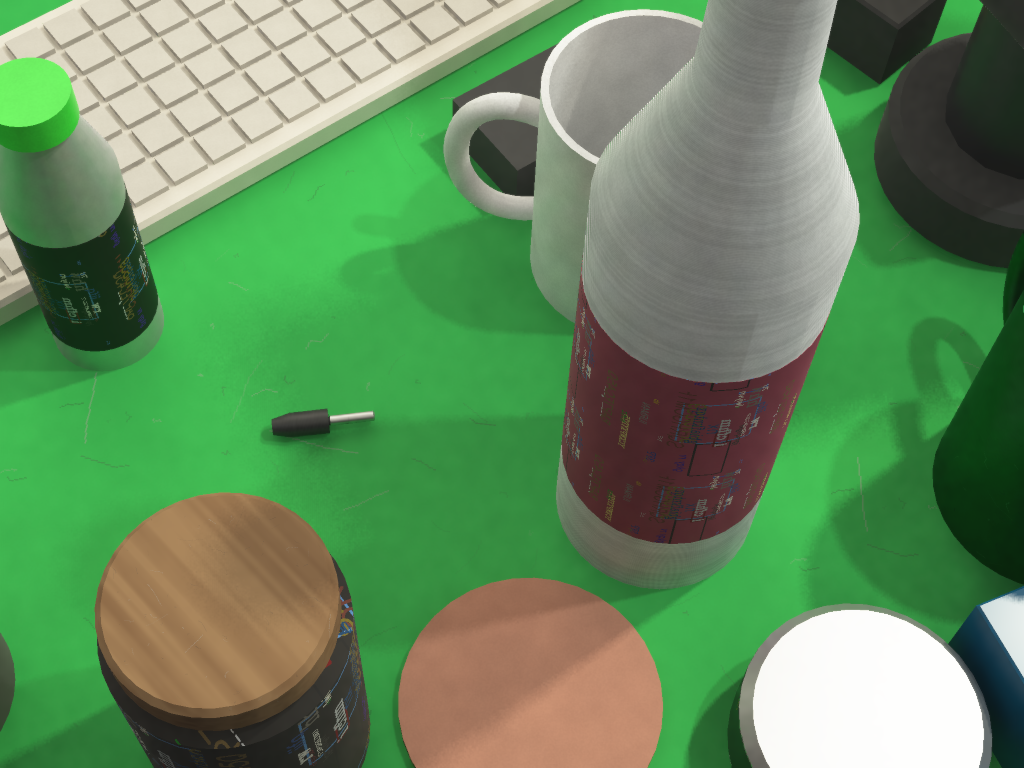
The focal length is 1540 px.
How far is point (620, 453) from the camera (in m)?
0.499
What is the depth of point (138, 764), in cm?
53.6
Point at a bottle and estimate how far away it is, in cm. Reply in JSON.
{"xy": [73, 222], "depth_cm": 53.5}
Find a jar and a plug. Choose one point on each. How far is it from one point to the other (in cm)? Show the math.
Jar: pixel (232, 639), depth ≈ 43.0 cm
Plug: pixel (314, 422), depth ≈ 59.7 cm
Gap in the image plane ≈ 5.6 cm
Depth gap = 59.7 - 43.0 = 16.7 cm
Total distance = √(gap in the image plane² + depth gap²) = √(5.6² + 16.7²) = 17.6 cm
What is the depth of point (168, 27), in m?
0.689
